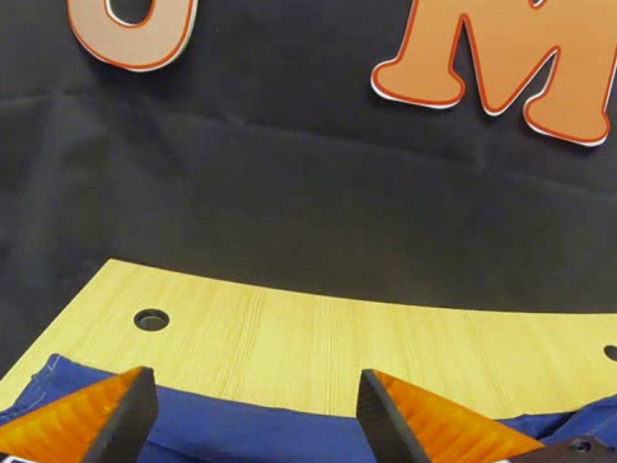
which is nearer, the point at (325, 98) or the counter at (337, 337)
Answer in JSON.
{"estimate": "point at (325, 98)"}

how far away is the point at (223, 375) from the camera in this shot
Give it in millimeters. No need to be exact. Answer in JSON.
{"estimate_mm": 569}

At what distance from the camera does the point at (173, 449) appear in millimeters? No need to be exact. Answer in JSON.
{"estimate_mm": 413}

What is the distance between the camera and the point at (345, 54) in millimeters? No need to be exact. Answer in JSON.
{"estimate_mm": 486}

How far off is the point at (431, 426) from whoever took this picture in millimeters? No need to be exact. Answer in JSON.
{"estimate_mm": 111}

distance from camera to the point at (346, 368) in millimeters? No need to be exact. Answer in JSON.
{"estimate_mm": 634}

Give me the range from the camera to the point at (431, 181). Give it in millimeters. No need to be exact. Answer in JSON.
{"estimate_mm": 599}

